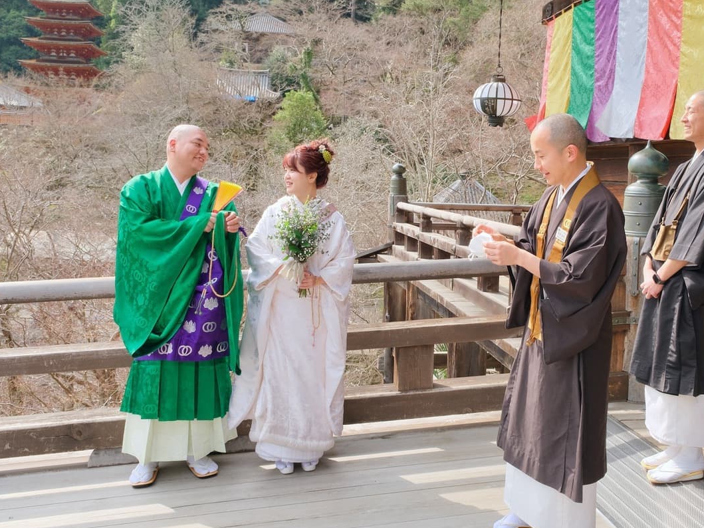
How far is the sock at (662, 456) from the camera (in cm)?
372.8
